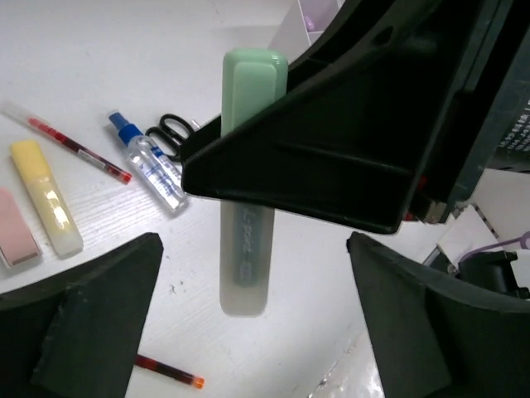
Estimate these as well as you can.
the blue-capped bottle located at x=153, y=166 to the scissors located at x=171, y=137 straight line = 61mm
the blue-capped bottle max extent = 132mm
the blue-capped bottle physical width = 37mm
